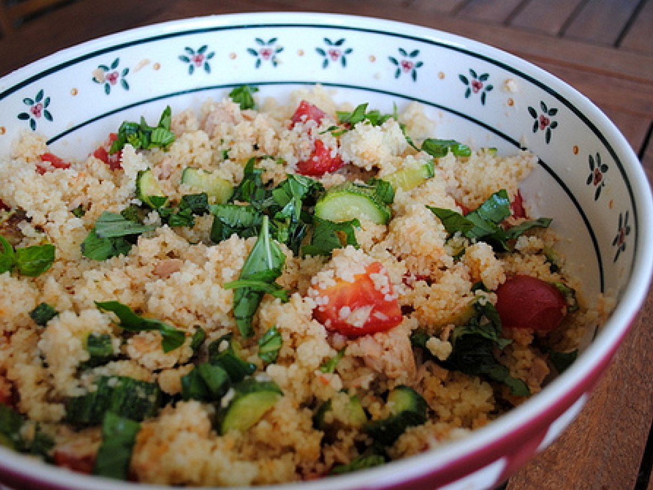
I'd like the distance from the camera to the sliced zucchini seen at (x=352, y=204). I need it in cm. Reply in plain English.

By my estimate, the sliced zucchini seen at (x=352, y=204) is 34.4 cm from the camera.

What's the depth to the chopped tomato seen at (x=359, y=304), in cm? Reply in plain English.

The scene depth at the chopped tomato seen at (x=359, y=304) is 31.0 cm.

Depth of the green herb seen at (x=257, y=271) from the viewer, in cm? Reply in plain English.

Along the camera's viewing axis, the green herb seen at (x=257, y=271) is 31.9 cm out.

